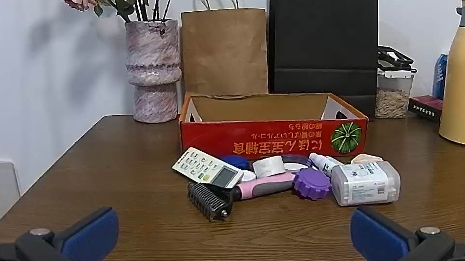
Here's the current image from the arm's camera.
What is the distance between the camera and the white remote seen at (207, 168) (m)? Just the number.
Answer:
0.542
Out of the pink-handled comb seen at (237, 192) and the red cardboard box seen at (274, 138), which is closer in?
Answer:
pink-handled comb
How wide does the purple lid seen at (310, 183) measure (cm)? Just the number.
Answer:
5.2
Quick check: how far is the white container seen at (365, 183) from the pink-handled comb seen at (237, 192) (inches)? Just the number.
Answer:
6.7
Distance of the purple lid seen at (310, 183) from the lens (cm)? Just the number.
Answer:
48.4
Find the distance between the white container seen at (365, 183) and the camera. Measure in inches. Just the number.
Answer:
17.7
